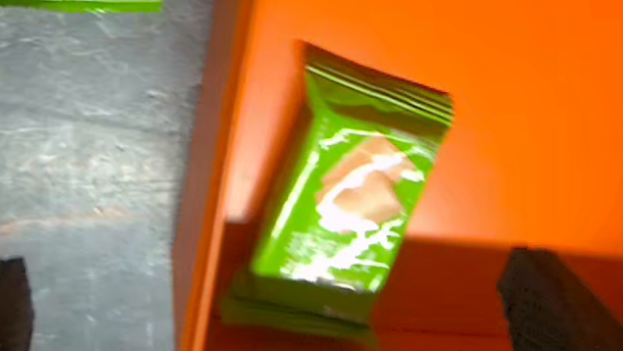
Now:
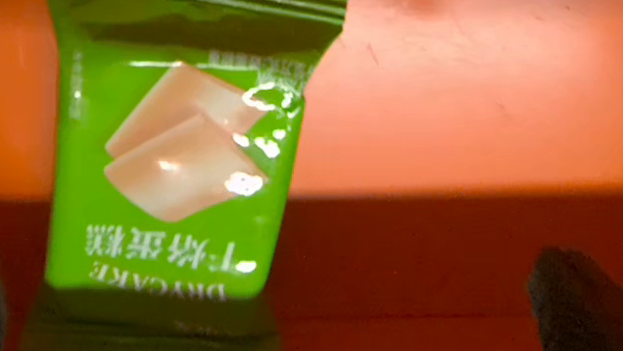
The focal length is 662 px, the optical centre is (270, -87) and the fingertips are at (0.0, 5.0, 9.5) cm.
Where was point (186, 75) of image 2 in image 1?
[377, 141]
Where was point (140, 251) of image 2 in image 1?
[317, 253]
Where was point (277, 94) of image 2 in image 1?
[420, 158]
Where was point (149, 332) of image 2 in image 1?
[303, 315]
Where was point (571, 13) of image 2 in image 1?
[556, 147]
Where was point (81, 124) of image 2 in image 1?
[311, 164]
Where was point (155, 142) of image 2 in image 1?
[348, 181]
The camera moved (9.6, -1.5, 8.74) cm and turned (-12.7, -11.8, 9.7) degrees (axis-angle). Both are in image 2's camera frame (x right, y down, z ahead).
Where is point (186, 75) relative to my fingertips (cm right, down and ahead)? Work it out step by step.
Match in image 1: (377, 141)
Lens distortion: small
Without the rotation = (377, 141) rotated by (12.7, 11.8, -9.7) degrees = (541, -38)
Parallax in x = 541 - 186 = 355 px
Pixels from centre = 541 - 270 = 271 px
Depth = (focal length * move right - pixels from centre * move ahead) / parallax = (662 * 9.6 - 271 * 8.74) / 355 = (6355.2 - 2368.54) / 355 = 3986.66 / 355 = 11.2 cm
Right of the camera = (x - centre x) * depth / focal length = (186 - 270) * 11.2 / 662 = -1.4 cm
Down from the camera = (y - centre y) * depth / focal length = (75 - (-87)) * 11.2 / 662 = 2.7 cm
From the fingertips = (right, down, depth) - fingertips = (-1.4, 2.7, 11.2) - (0.0, 5.0, 9.5) = (-1.4, -2.3, 1.7) cm
Between the fingers? no
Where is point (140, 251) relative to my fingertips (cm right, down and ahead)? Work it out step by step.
Match in image 1: (317, 253)
Lens distortion: small
Without the rotation = (317, 253) rotated by (12.7, 11.8, -9.7) degrees = (492, 71)
Parallax in x = 492 - 140 = 352 px
Pixels from centre = 492 - 270 = 222 px
Depth = (focal length * move right - pixels from centre * move ahead) / parallax = (662 * 9.6 - 222 * 8.74) / 352 = (6355.2 - 1940.28) / 352 = 4414.92 / 352 = 12.5 cm
Right of the camera ~ -2.5 cm
Down from the camera ~ 6.0 cm
From the fingertips = (right, down, depth) - fingertips = (-2.5, 6.0, 12.5) - (0.0, 5.0, 9.5) = (-2.5, 1.0, 3.0) cm
Between the fingers? no
